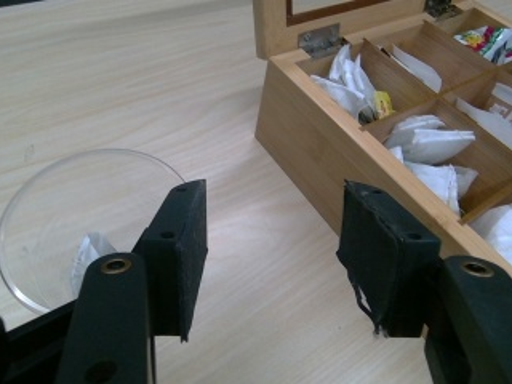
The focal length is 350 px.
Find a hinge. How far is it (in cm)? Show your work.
Pixel: (320, 42)
Endpoints: (317, 29), (324, 55)
Size in the image = √((324 − 317)² + (55 − 29)²) = 27 px
Real size ≈ 1.9 cm
Distance = focal length × real size / size in the image = 350 × 1.9 / 27 = 24.6 cm
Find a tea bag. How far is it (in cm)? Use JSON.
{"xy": [496, 226], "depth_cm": 18.6}
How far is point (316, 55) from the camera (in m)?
0.241
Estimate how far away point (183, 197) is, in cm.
9.5
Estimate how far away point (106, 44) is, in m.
0.347
